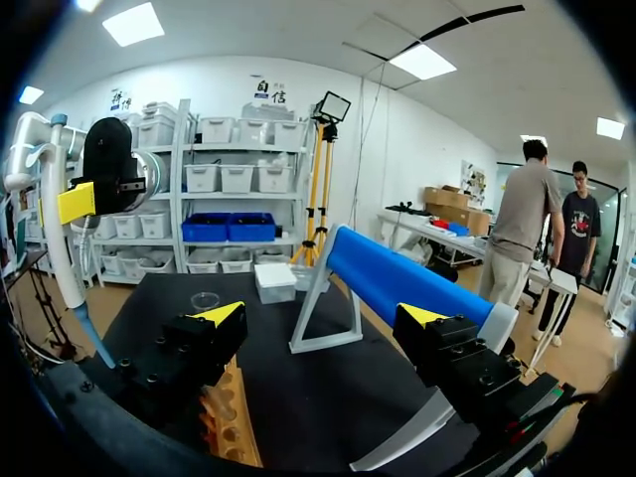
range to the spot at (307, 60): 191 centimeters.
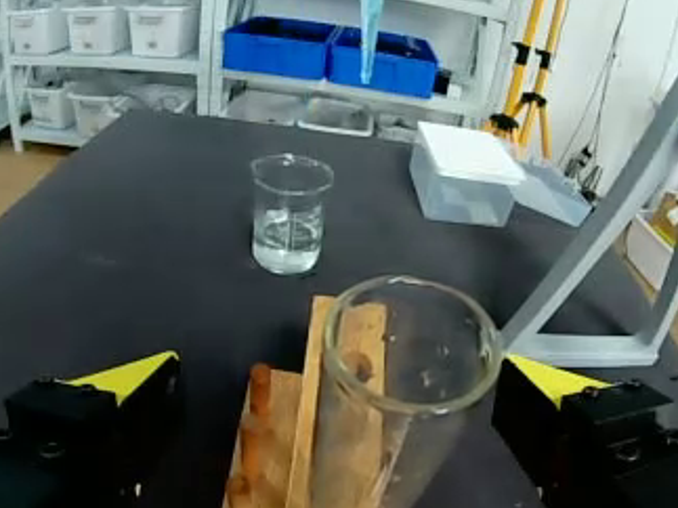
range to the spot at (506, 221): 49 centimeters.
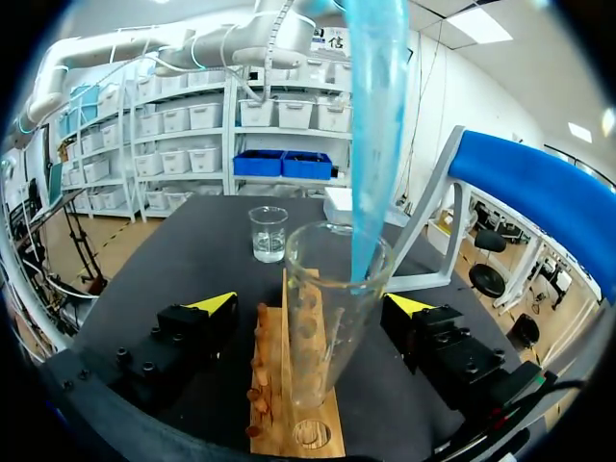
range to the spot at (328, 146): 214 centimeters.
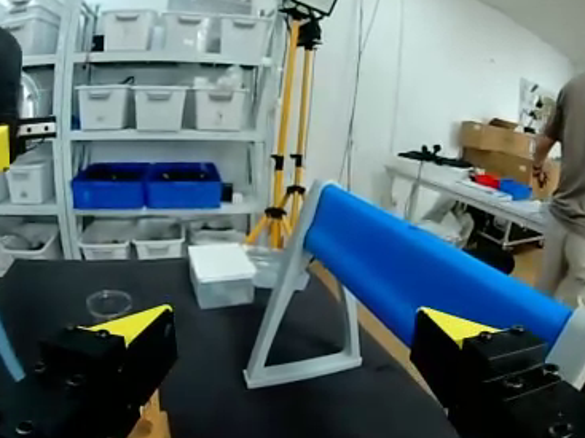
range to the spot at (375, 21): 238 centimeters.
